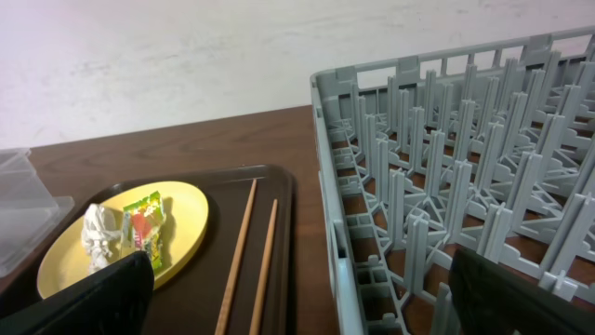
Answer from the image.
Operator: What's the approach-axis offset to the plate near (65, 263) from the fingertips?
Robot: ~0.186 metres.
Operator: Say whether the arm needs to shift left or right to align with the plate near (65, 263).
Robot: Left.
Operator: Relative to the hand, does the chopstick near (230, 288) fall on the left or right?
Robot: Left.
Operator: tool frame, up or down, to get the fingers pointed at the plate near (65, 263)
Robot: Down.
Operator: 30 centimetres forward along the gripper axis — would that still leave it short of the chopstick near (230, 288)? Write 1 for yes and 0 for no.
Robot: 0
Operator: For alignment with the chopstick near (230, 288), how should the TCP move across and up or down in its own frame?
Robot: Left 0.061 metres, down 0.147 metres.
